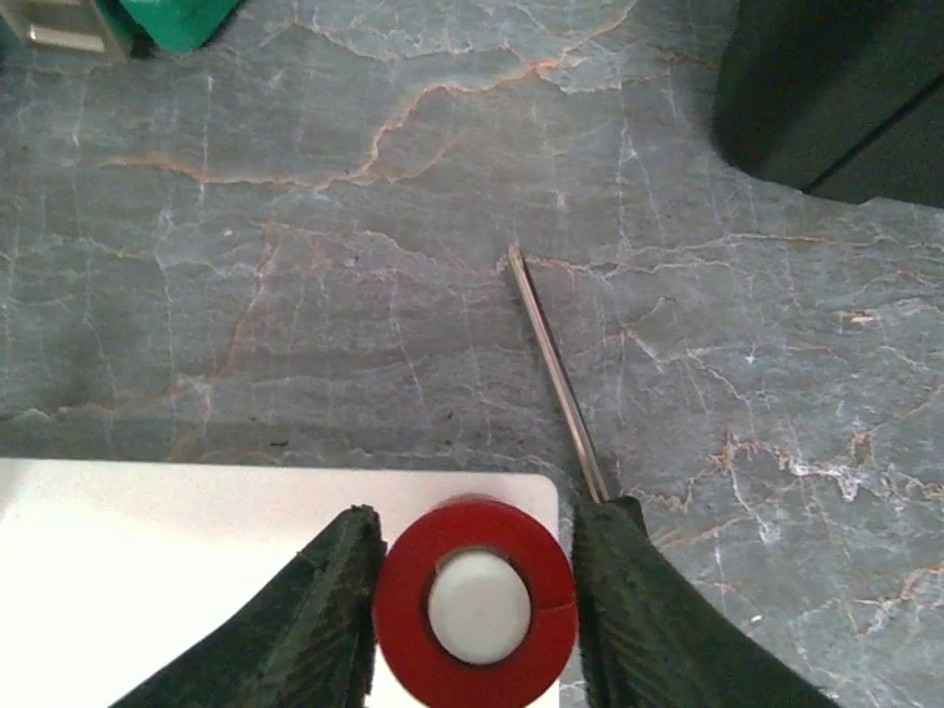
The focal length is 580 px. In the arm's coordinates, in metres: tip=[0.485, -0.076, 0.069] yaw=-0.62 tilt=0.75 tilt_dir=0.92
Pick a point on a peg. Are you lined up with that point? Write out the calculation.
Peg: at (477, 608)
Where the gripper would land, going straight down: (485, 562)
Gap right in the picture ≈ -0.002 m
Gap up in the picture ≈ -0.005 m
Picture right, in the arm's axes = (cos(yaw), sin(yaw)) = (cos(-0.62), sin(-0.62)) = (0.814, -0.581)
Picture up, in the arm's axes = (-sin(yaw), cos(yaw)) = (0.581, 0.814)
Move = gap right × picture right + gap up × picture up = -0.002 × (0.814, -0.581) + (-0.005) × (0.581, 0.814) = (-0.005, -0.003) m
New position = tip + move = (0.485, -0.076) + (-0.005, -0.003) = (0.480, -0.079) m
Length of the move = √((-0.005)² + (-0.003)²) = 0.006 m
Lined up (within 0.02 m)? 0.006 < 0.02, so yes
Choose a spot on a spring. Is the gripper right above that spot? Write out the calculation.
Spring: at (400, 605)
Where the gripper would land, going straight down: (485, 562)
Gap right in the picture ≈ -0.012 m
Gap up in the picture ≈ -0.005 m
Picture right, in the arm's axes = (cos(yaw), sin(yaw)) = (cos(-0.62), sin(-0.62)) = (0.814, -0.581)
Picture up, in the arm's axes = (-sin(yaw), cos(yaw)) = (0.581, 0.814)
Move = gap right × picture right + gap up × picture up = -0.012 × (0.814, -0.581) + (-0.005) × (0.581, 0.814) = (-0.013, 0.003) m
New position = tip + move = (0.485, -0.076) + (-0.013, 0.003) = (0.472, -0.073) m
Length of the move = √((-0.013)² + 0.003²) = 0.013 m
Lined up (within 0.02 m)? 0.013 < 0.02, so yes
